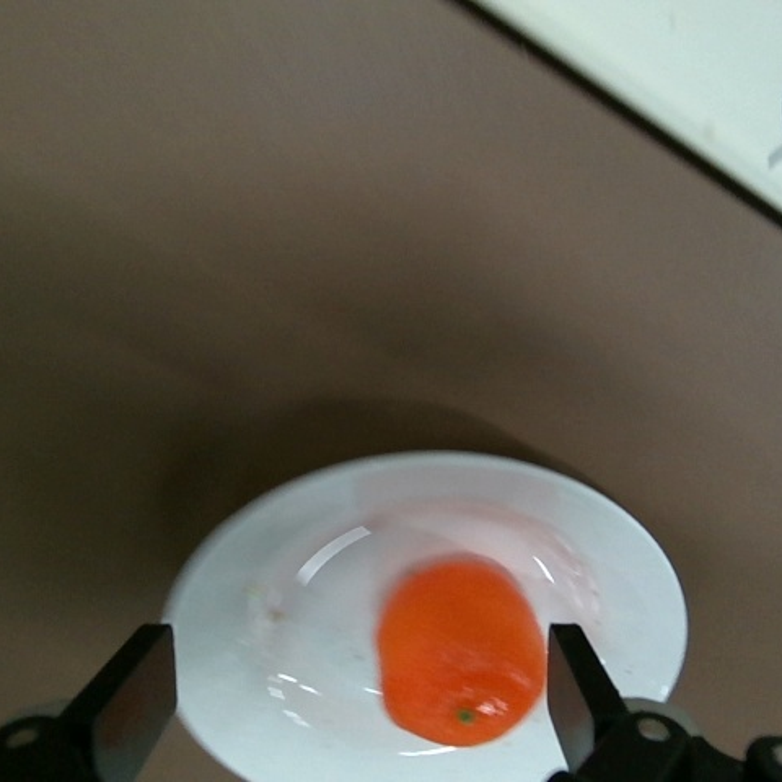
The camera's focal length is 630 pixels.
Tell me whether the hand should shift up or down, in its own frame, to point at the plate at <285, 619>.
Down.
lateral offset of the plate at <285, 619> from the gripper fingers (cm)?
Left by 4.2 cm.
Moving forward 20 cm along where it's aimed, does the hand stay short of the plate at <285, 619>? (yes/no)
No.
